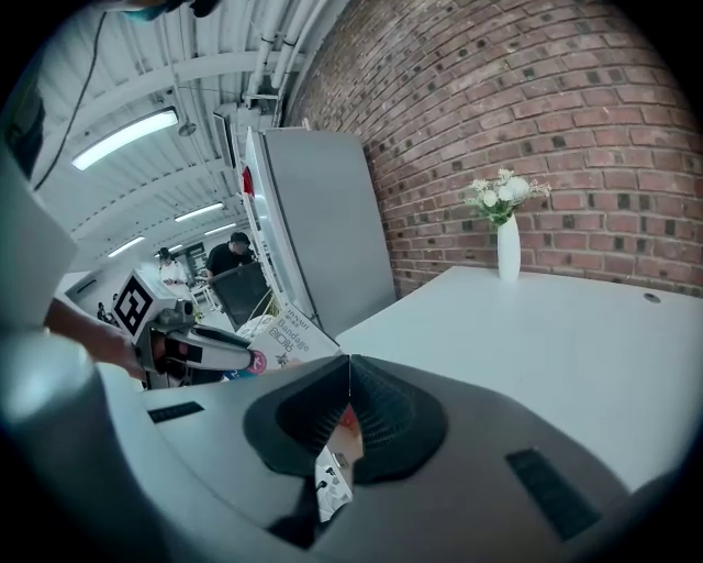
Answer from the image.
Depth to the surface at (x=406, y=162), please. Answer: about 652 millimetres
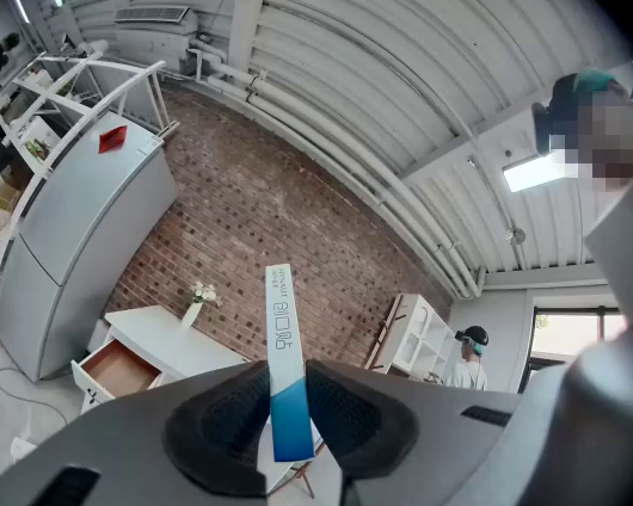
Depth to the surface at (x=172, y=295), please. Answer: about 994 millimetres
